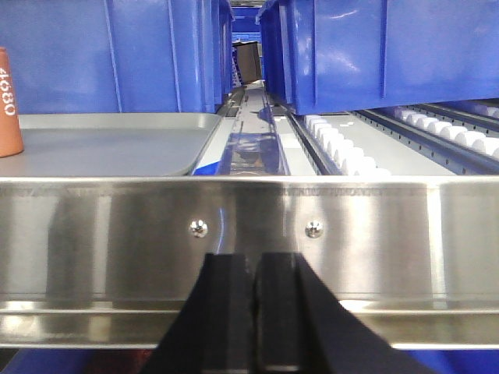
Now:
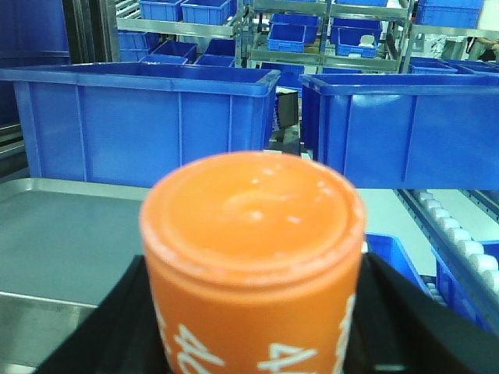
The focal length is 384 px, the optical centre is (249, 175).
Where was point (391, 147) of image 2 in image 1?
[366, 56]
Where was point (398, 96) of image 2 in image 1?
out of view
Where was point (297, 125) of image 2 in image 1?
[260, 79]
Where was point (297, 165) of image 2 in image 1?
moved
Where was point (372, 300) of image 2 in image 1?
on the gripper
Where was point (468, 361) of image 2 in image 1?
on the gripper
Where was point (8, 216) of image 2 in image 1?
out of view
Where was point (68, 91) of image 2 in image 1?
out of view
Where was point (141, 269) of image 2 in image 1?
on the gripper
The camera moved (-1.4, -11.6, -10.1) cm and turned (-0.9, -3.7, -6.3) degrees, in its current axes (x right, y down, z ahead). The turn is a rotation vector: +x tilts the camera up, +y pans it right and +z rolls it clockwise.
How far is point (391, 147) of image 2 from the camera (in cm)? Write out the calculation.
Match in image 1: (366, 56)
Lens distortion: small
Corrected for the turn = (366, 56) rotated by (0.9, 3.7, 6.3) degrees = (407, 62)
Parallax in y = 62 − 147 = -85 px
Pixels from centre = 62 − 175 = -113 px
Depth = (focal length × move down − pixels from centre × move ahead) / parallax = (384 × (-11.6) − (-113) × (-10.1)) / (-85) = (-4454.4 − 1141.3) / (-85) = -5595.7 / (-85) = 65.8 cm
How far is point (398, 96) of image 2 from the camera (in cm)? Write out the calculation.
Match in image 1: out of view, so can't triangulate
Depth ≈ 62.5 cm
